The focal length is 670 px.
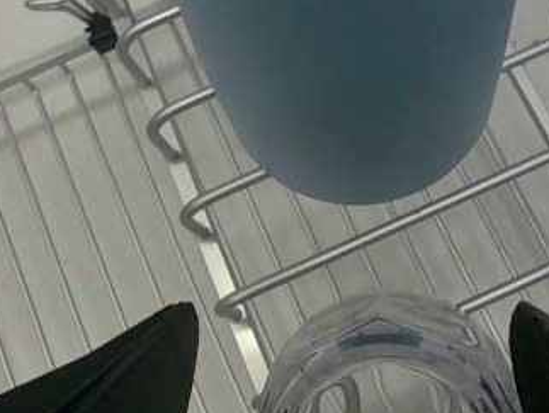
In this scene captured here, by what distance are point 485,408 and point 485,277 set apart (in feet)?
1.038

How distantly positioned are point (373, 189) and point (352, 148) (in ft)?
0.083

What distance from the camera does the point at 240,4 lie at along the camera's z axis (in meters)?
0.106

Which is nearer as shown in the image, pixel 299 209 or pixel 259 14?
pixel 259 14

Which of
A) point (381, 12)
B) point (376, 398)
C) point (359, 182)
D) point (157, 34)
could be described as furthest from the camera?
point (157, 34)

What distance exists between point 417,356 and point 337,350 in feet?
0.045

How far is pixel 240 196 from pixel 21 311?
16.0cm

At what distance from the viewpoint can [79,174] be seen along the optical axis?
46.7 centimetres

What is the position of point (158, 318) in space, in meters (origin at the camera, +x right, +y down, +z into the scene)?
(-0.023, 0.022, 0.136)

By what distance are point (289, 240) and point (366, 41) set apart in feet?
1.075

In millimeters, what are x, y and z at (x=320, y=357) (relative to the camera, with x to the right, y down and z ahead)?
(8, 26, 115)

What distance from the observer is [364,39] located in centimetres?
10.9

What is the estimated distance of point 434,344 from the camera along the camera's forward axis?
4.39 inches

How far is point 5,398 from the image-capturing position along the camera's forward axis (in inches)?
3.81

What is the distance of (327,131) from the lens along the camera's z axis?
13.8cm

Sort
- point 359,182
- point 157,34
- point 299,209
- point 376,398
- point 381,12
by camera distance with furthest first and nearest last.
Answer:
point 157,34 > point 299,209 > point 376,398 > point 359,182 > point 381,12

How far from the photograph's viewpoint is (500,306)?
401 millimetres

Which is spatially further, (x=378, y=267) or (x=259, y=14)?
(x=378, y=267)

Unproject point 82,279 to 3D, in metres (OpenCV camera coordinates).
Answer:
(-0.123, 0.048, 0.449)

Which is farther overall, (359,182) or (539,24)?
(539,24)

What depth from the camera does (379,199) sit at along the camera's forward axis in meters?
0.174

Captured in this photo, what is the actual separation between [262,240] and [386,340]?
32.4 centimetres

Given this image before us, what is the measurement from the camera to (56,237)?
1.505 ft
